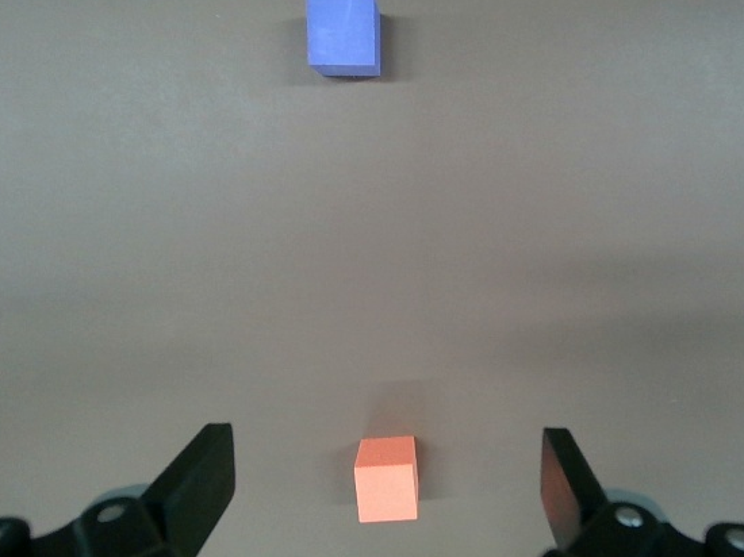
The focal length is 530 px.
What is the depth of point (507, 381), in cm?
57.7
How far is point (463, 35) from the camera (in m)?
0.515
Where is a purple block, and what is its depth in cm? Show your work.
Pixel: (342, 33)
Opposite edges: (307, 35), (380, 35)
Span in pixels = 380 - 307 = 73 px
True span ≈ 6.4 cm
Distance = focal length * true span / span in pixels = 530 * 6.4 / 73 = 46.5 cm
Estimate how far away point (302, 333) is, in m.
0.566
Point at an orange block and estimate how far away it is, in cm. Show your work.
Pixel: (388, 479)
Opposite edges: (355, 481), (418, 477)
Span in pixels = sqrt((418 - 355)^2 + (481 - 477)^2) = 63 px
True span ≈ 6.5 cm
Distance = focal length * true span / span in pixels = 530 * 6.5 / 63 = 54.7 cm
